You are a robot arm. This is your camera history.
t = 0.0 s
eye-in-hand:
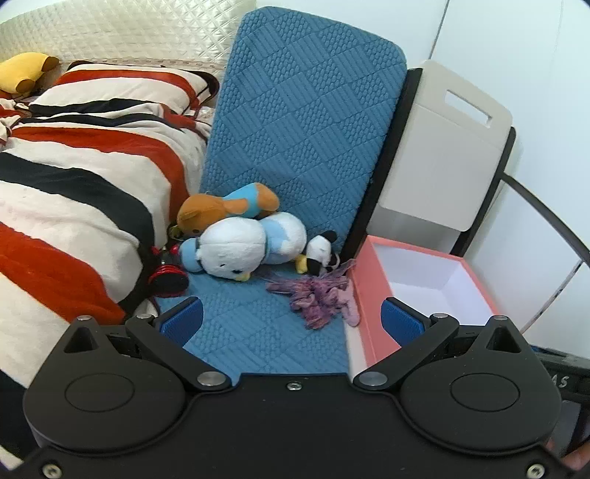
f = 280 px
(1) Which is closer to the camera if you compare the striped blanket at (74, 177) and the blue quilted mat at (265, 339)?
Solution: striped blanket
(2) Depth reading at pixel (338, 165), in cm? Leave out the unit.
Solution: 56.2
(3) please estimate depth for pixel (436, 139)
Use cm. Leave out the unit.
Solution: 52.3
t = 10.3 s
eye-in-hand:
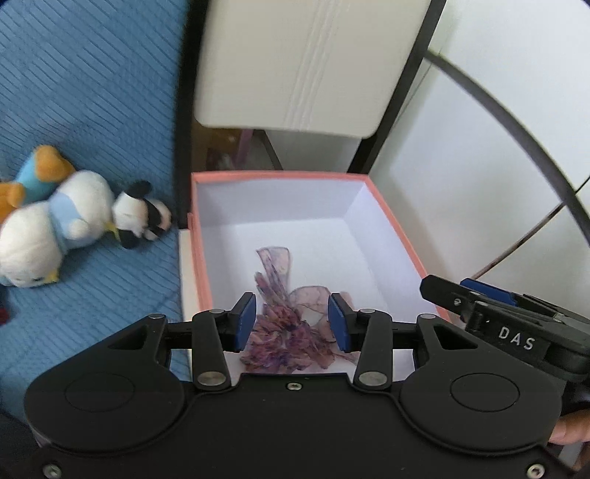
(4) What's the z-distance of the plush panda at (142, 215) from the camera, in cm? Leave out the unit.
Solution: 34.3
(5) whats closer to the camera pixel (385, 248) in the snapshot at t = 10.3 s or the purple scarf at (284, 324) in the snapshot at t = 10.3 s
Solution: purple scarf at (284, 324) in the snapshot at t = 10.3 s
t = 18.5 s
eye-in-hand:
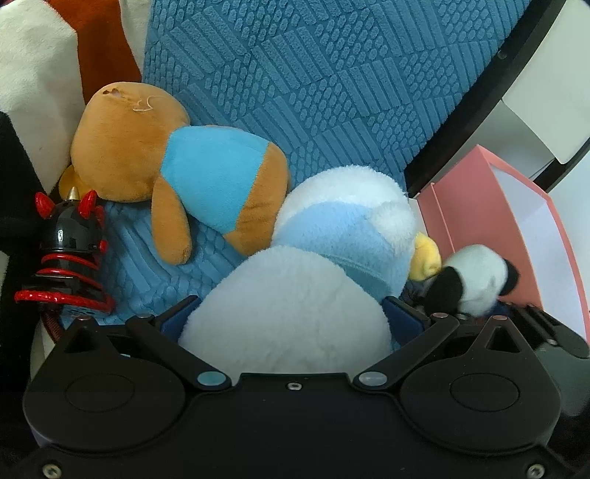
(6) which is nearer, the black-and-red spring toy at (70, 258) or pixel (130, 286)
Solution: black-and-red spring toy at (70, 258)
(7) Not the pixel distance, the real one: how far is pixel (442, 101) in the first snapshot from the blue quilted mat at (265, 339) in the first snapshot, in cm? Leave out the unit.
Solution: 58.5
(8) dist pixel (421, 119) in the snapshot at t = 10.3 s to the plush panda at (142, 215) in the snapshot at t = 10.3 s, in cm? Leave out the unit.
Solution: 48.6
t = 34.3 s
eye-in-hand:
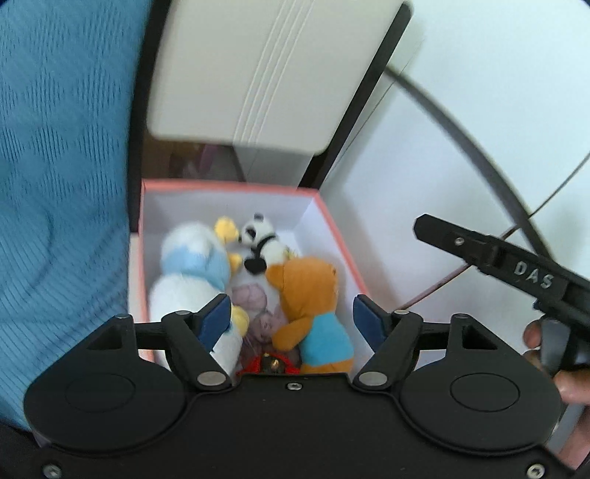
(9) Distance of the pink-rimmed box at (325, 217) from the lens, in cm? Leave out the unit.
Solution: 43.9
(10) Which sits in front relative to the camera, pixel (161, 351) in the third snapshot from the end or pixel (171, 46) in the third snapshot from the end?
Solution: pixel (161, 351) in the third snapshot from the end
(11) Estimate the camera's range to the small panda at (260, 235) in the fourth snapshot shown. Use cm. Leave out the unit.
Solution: 42.9
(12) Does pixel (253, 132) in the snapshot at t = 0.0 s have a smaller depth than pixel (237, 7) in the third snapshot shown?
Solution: No.
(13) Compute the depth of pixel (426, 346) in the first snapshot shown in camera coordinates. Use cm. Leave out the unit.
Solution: 7.5
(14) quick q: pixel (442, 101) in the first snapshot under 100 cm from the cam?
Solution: Yes.
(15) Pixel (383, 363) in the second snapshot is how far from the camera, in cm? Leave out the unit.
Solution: 6.7
